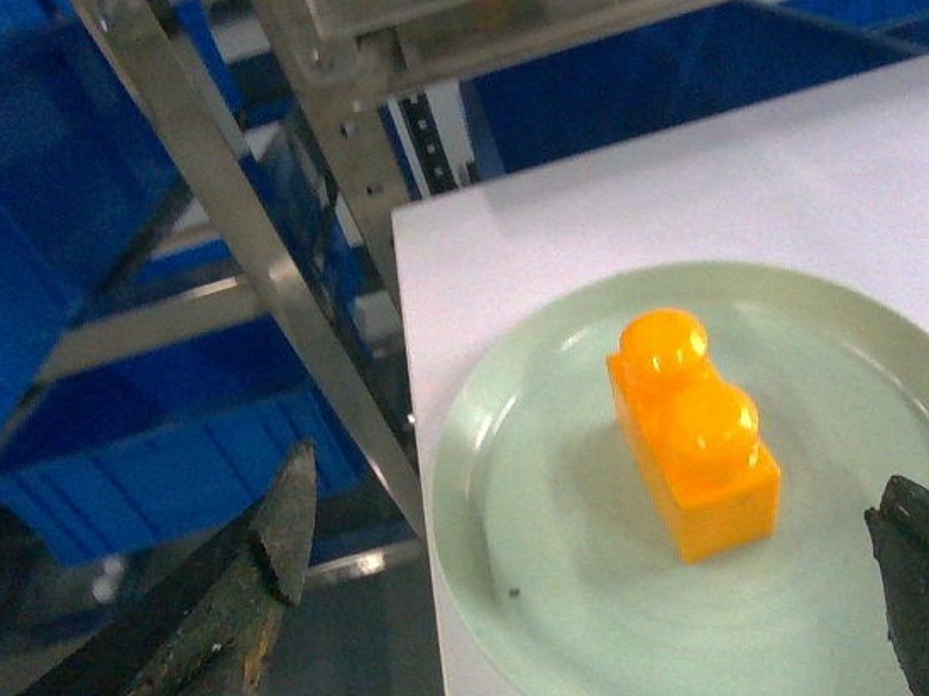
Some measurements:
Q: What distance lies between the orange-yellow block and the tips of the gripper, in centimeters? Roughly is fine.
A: 10
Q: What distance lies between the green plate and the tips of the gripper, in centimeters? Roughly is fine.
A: 13
